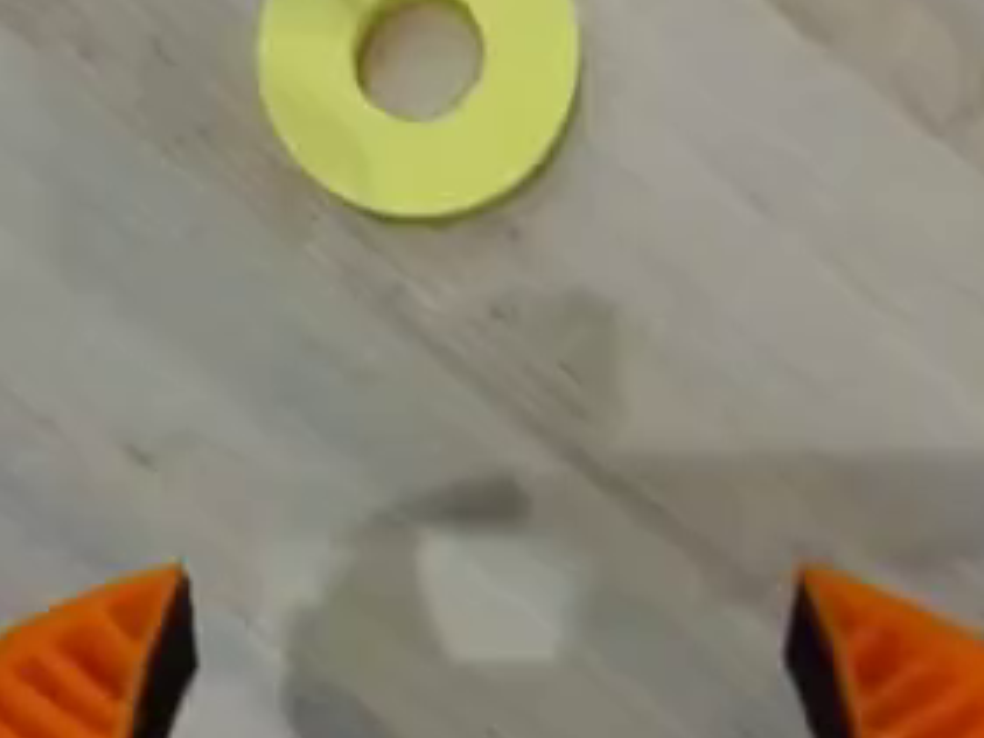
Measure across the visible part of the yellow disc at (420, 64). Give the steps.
Actual size ≈ 8.7 cm
Endpoints: (260, 64), (576, 64)
Size in pixels = 576 − 260 = 316 px
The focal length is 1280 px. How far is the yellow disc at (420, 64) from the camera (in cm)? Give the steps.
Distance from the camera = focal length × actual size / size in pixels = 1280 × 8.7 / 316 = 35.2 cm
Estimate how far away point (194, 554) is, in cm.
37.9
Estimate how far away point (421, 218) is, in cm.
35.8
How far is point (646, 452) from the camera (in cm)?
37.3
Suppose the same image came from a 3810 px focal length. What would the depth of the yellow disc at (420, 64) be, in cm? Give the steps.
Distance from the camera = focal length × actual size / size in pixels = 3810 × 8.7 / 316 = 104.9 cm
